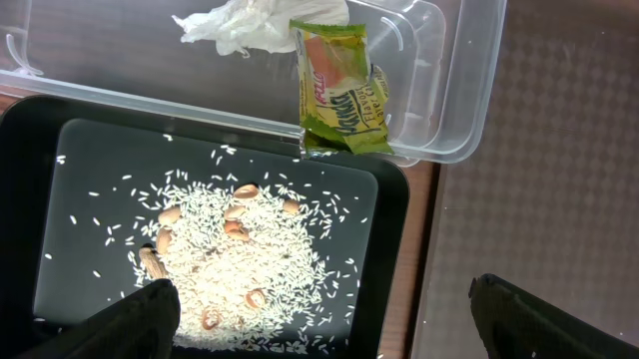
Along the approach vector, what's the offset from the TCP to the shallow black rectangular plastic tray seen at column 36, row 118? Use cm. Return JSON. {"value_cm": 13.4}
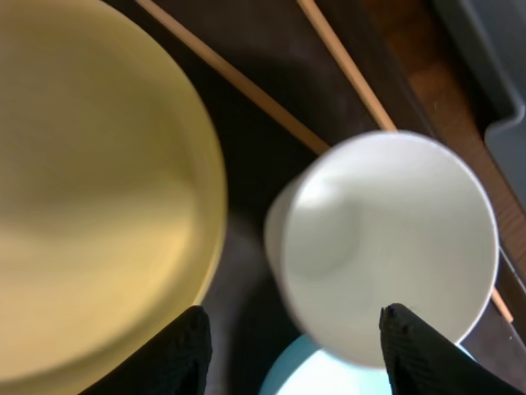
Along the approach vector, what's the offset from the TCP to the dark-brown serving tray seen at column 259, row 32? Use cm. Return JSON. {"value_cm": 13.4}
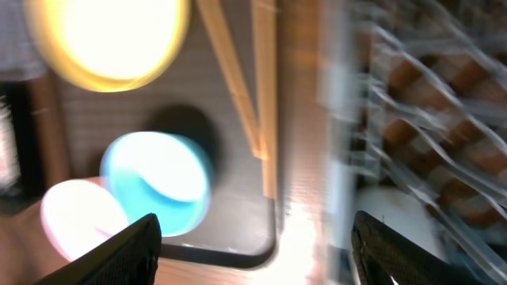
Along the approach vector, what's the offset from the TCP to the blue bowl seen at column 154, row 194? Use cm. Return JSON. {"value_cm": 19.3}
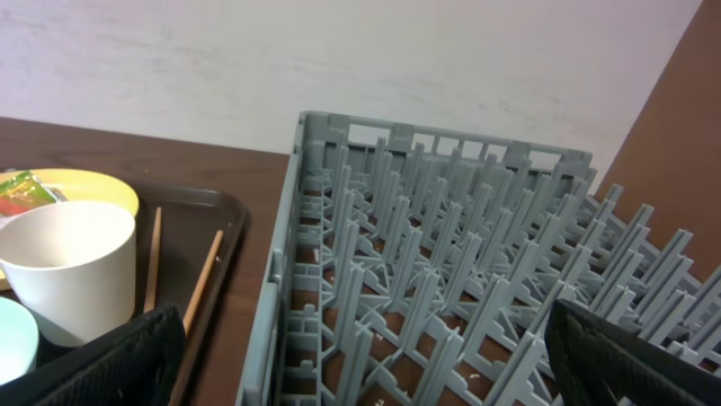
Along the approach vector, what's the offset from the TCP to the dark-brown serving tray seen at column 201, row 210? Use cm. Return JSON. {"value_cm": 31.2}
